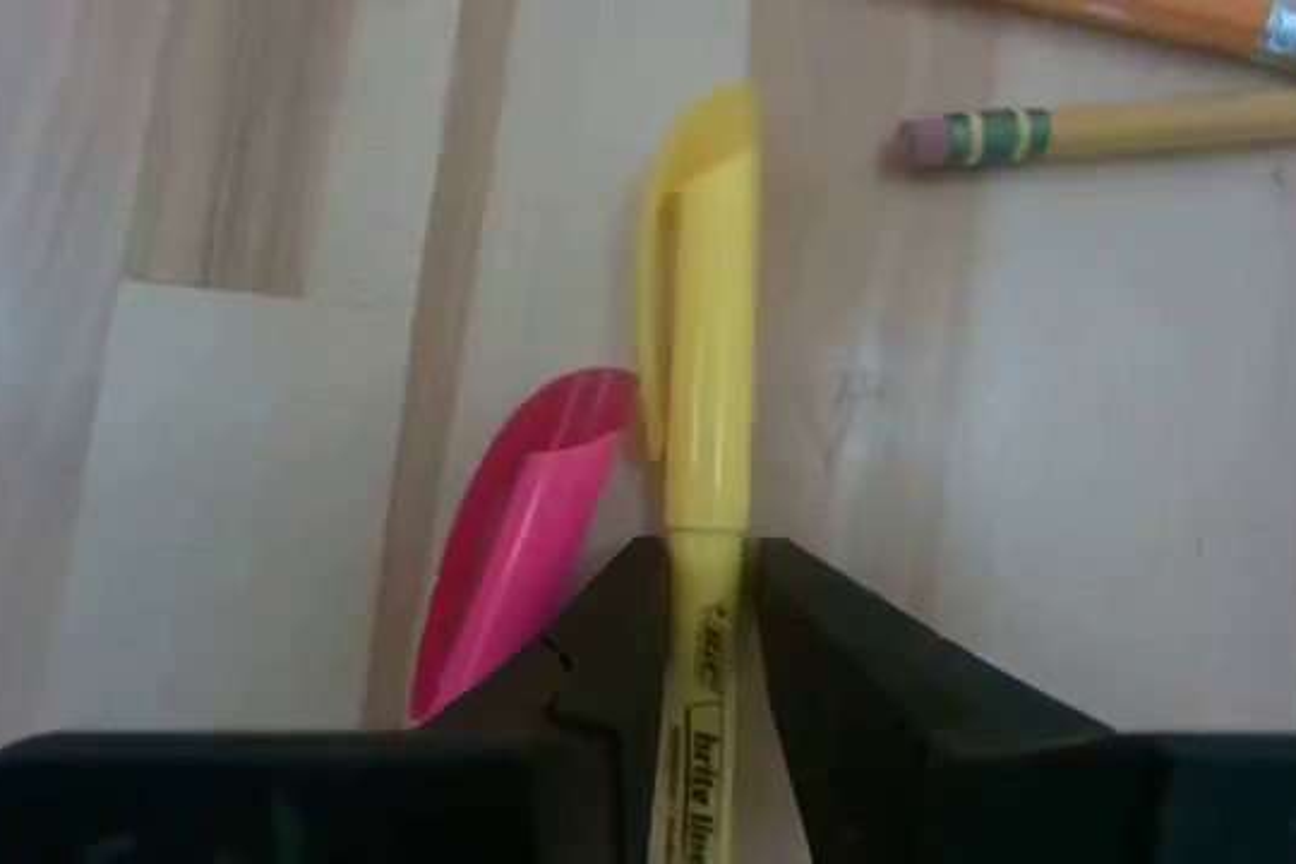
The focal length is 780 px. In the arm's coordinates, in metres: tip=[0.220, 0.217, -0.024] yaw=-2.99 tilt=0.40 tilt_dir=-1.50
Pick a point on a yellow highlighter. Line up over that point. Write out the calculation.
Yellow highlighter: at (697, 250)
Going straight down, the gripper lands at: (714, 569)
Gap right in the picture ≈ -0.004 m
Gap up in the picture ≈ 0.041 m
Picture right, in the arm's axes = (cos(yaw), sin(yaw)) = (cos(-2.99), sin(-2.99)) = (-0.989, -0.151)
Picture up, in the arm's axes = (-sin(yaw), cos(yaw)) = (0.151, -0.989)
Move = gap right * picture right + gap up * picture up = -0.004 * (-0.989, -0.151) + 0.041 * (0.151, -0.989) = (0.010, -0.040) m
Target = tip + move = (0.220, 0.217) + (0.010, -0.040) = (0.230, 0.177) m
Length of the move = sqrt(0.010^2 + (-0.040)^2) = 0.041 m
Lined up to begin with (within 0.02 m)? 0.041 >= 0.02, so no
